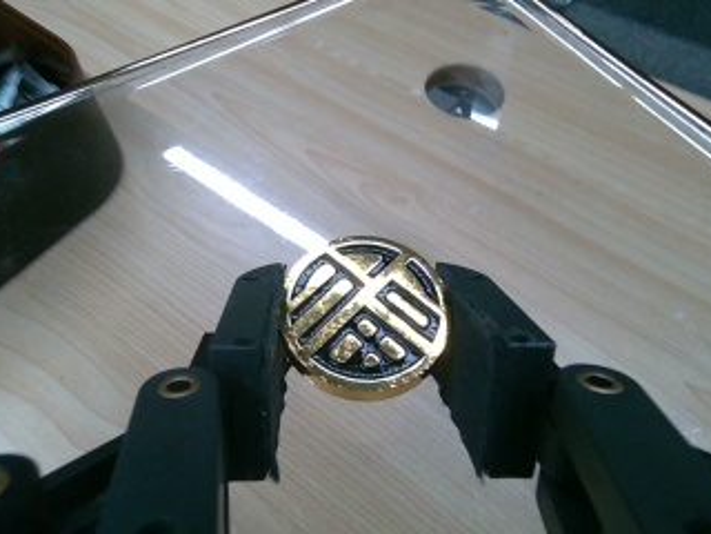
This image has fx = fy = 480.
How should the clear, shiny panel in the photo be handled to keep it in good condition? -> Move it gently and avoid knocking or scraping it, since it could crack or scratch.
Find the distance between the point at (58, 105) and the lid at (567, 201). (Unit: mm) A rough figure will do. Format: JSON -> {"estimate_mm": 260}
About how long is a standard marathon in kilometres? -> About 42 kilometres
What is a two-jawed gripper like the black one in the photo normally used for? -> It is normally used for grasping, holding and moving objects.
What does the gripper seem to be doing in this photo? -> It seems to be gripping a round, gold-coloured piece with a raised pattern between its two jaws.
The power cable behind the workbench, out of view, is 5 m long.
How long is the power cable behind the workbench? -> The power cable is 5 m long.
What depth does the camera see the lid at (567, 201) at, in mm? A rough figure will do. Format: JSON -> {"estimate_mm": 274}
